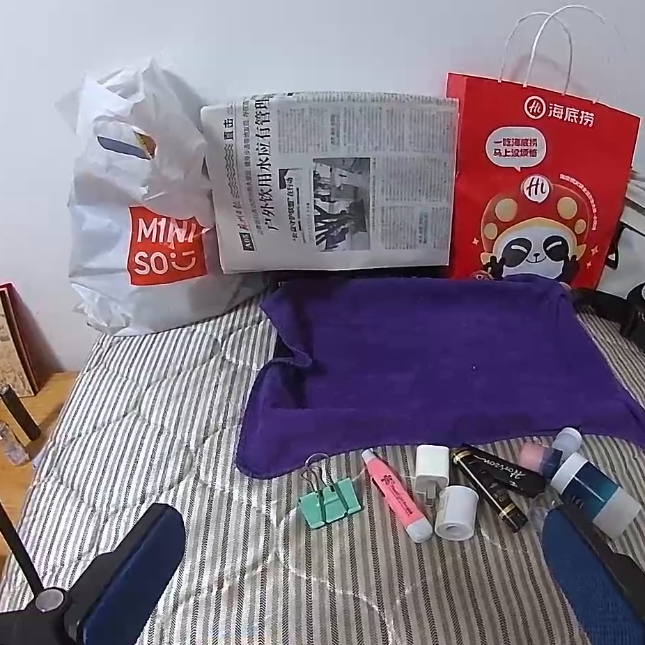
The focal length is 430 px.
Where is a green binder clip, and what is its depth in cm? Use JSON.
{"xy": [327, 503], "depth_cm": 30.4}
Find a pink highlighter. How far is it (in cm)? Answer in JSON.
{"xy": [400, 503], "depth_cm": 30.5}
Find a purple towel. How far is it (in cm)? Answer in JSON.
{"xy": [377, 361], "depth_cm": 42.7}
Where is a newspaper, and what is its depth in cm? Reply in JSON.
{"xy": [320, 179], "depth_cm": 41.2}
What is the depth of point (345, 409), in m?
0.336
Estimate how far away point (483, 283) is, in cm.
48.7
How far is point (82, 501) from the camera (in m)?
0.305
